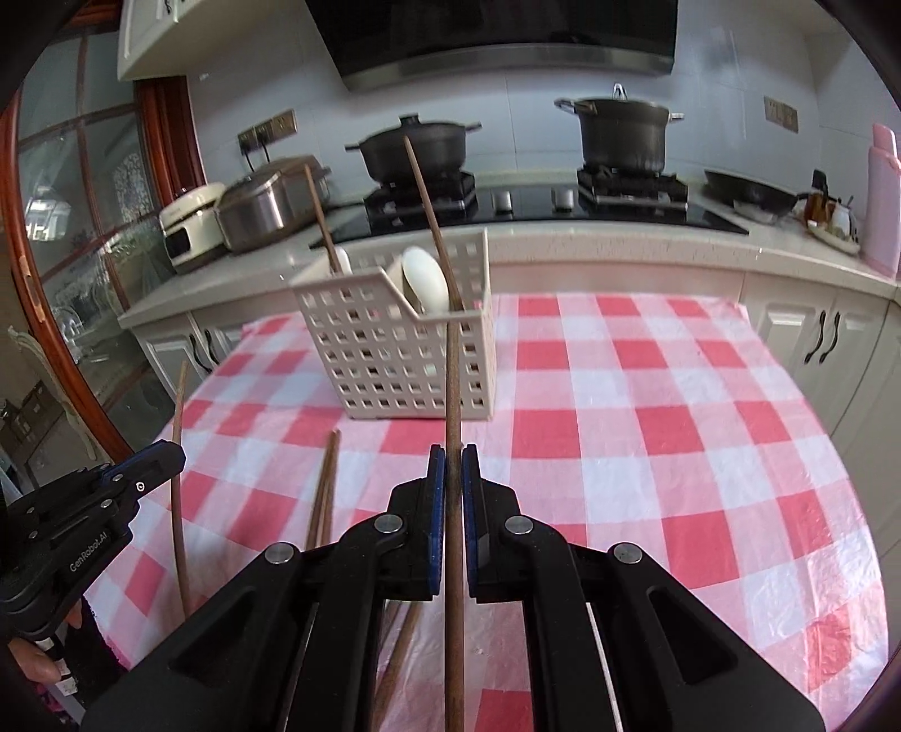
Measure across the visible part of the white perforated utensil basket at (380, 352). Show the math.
Real size ≈ 16.0 cm
Edge pixels: (387, 242), (401, 417)
Size in the image = sqrt((401 - 387)^2 + (417 - 242)^2) = 176 px
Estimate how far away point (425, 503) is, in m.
0.088
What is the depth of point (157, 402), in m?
1.094
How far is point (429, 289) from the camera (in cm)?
27.6
